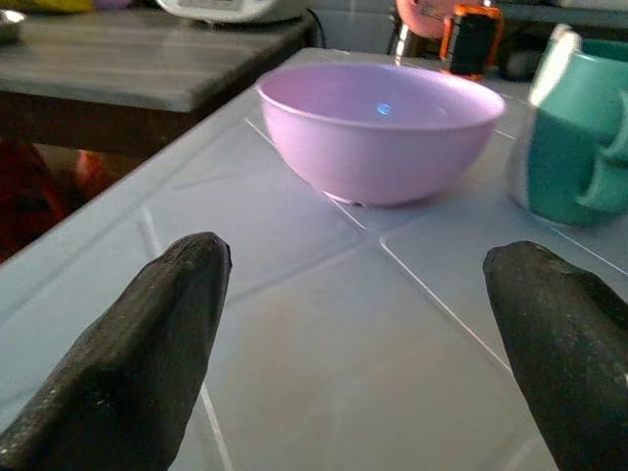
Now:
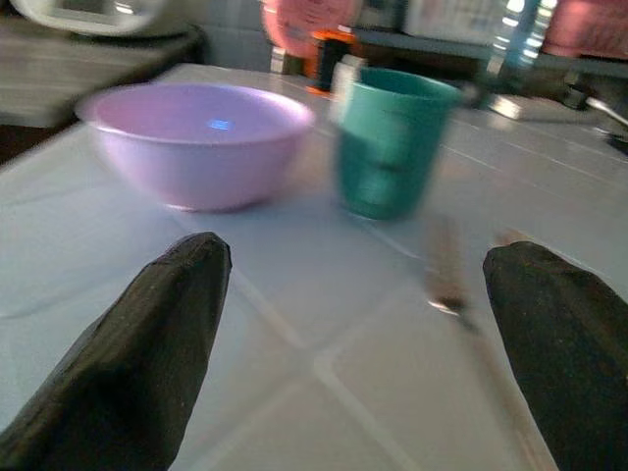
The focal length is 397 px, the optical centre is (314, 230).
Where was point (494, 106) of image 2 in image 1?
out of view
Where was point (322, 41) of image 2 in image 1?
[461, 17]
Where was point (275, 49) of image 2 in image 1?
[403, 29]
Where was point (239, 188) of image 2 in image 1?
[425, 181]
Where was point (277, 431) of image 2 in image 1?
out of view
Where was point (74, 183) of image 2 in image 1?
[228, 168]
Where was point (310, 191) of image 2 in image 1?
[478, 186]
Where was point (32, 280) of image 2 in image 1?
hidden
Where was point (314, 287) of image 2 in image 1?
hidden
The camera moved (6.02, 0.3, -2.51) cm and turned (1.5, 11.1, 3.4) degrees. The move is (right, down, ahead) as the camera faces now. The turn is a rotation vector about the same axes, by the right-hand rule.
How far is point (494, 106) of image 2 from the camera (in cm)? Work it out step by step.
Same point in image 1: out of view, so can't triangulate
Depth by eye ≈ 65.7 cm
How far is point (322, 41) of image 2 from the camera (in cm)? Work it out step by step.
Same point in image 1: (461, 17)
Lens distortion: small
With the camera's turn undone = (461, 17) rotated by (-1.5, -11.1, -3.4) degrees = (366, 34)
Shift in x = 366 - 322 = 44 px
Pixels from centre = 366 - 314 = 52 px
Depth = (focal length × move right - pixels from centre × move ahead) / shift = (397 × 6.02 - 52 × (-2.51)) / 44 = (2389.94 - (-130.52)) / 44 = 2520.46 / 44 = 57.3 cm
